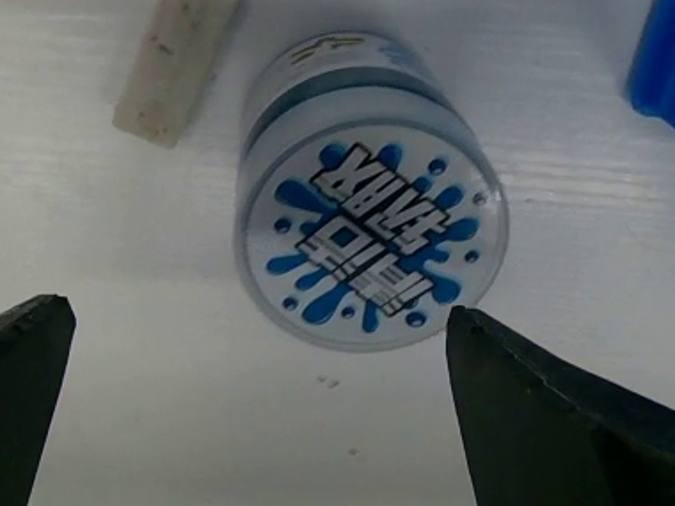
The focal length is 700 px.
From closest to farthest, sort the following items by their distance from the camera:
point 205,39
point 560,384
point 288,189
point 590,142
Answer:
point 560,384
point 288,189
point 205,39
point 590,142

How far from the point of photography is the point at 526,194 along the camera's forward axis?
23.9 centimetres

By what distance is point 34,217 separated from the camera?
0.746ft

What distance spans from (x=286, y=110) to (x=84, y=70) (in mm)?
79

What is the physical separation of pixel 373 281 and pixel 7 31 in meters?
0.130

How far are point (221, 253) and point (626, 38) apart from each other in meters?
0.145

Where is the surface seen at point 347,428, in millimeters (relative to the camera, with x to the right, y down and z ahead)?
(4, 72, 288)

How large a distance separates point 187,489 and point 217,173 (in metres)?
0.151

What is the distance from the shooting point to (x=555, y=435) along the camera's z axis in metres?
0.094

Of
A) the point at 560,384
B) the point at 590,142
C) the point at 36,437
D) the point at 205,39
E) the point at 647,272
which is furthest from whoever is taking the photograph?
the point at 647,272

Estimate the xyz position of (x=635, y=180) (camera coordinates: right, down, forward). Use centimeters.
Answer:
(9.9, -2.4, 24.0)

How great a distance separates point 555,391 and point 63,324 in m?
0.101

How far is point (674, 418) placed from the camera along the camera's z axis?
90 millimetres

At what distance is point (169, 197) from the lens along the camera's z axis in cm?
22.8

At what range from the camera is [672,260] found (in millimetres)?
258

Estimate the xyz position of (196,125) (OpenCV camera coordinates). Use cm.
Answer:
(-4.5, -4.0, 21.6)

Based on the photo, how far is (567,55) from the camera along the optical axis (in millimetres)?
216

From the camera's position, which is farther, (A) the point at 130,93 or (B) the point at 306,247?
(A) the point at 130,93

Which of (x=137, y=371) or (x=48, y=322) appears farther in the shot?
(x=137, y=371)

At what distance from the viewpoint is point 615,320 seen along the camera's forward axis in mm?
270

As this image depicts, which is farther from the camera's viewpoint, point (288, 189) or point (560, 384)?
point (288, 189)

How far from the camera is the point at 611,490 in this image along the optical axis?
0.078 metres

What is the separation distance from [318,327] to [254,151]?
46 millimetres
